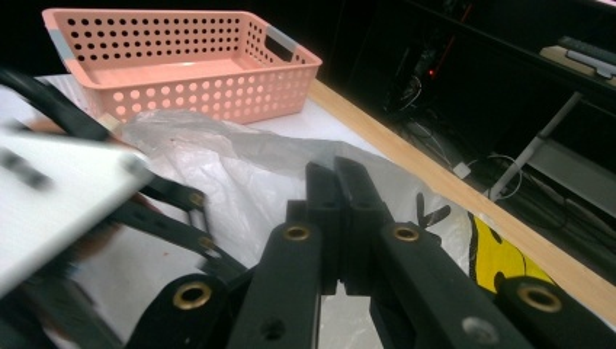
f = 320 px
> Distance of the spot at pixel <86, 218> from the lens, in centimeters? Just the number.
13
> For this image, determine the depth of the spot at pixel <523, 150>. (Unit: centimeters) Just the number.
141
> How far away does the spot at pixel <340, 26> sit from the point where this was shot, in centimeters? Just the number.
137
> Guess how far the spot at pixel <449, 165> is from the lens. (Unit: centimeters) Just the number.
173
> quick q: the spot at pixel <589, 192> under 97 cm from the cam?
No.
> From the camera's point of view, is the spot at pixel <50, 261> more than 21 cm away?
No.
